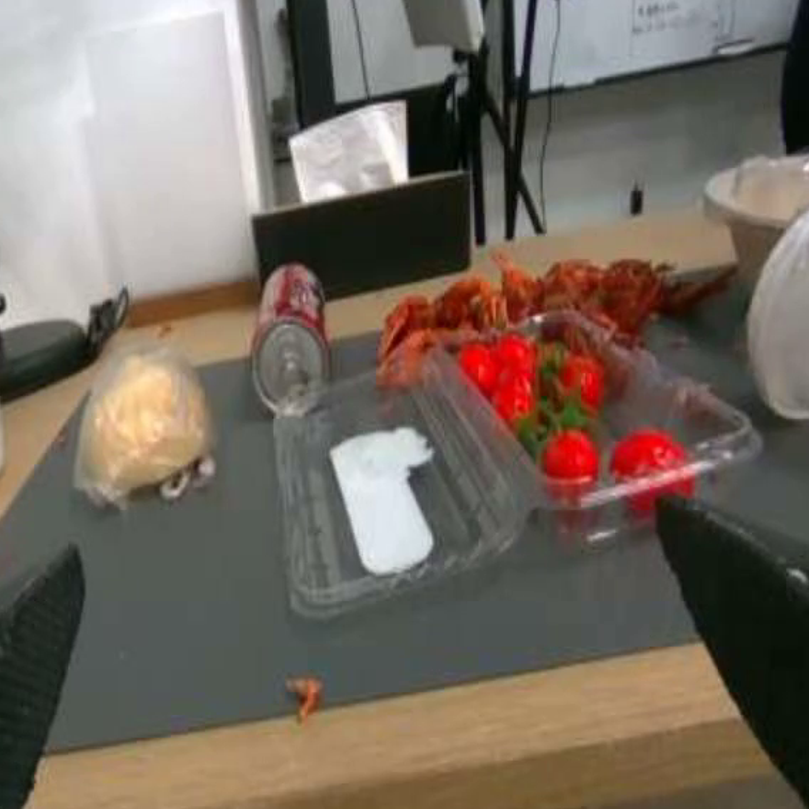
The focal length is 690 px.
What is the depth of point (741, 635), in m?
0.096
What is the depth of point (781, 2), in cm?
242.4
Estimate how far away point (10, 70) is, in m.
0.760
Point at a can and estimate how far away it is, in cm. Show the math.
Position in the image: (291, 356)
Opposite edges: (254, 338), (325, 338)
Size in the image = 325 - 254 = 71 px
Actual size: about 4.9 cm
Depth = focal length * actual size / size in the image = 690 * 4.9 / 71 = 47.6 cm
